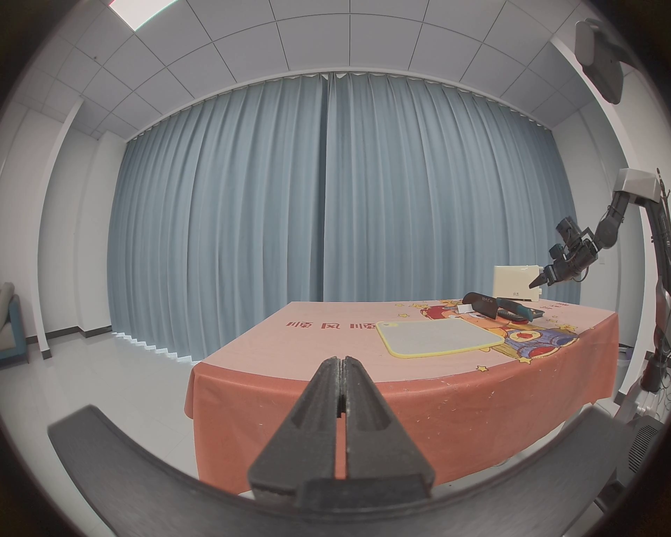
How far off is the spot at pixel <301, 358> from the spot at pixel <259, 422>? Report lengths in inches. Leave out the unit. 4.7
How far off is the spot at pixel <480, 154> from the spot at pixel <223, 372>? Report lengths in inches. Leave out the unit. 83.8
How far off is the spot at pixel <402, 191> from the spot at pixel <496, 337>? Report lengths in inches. Leave out the unit. 48.0
